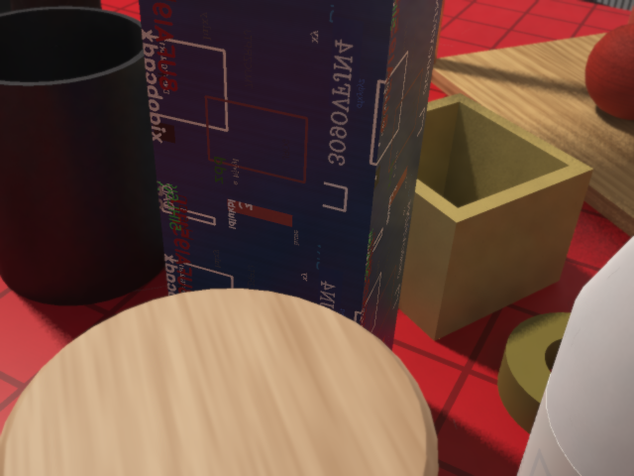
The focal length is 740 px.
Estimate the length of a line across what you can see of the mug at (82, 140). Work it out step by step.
Real size ~ 14.2 cm
Endpoints: (82, 7), (82, 304)
Size in the image = 304 - 7 = 297 px
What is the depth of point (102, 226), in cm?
33.1
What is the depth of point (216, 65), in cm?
19.3
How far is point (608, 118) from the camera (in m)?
0.510
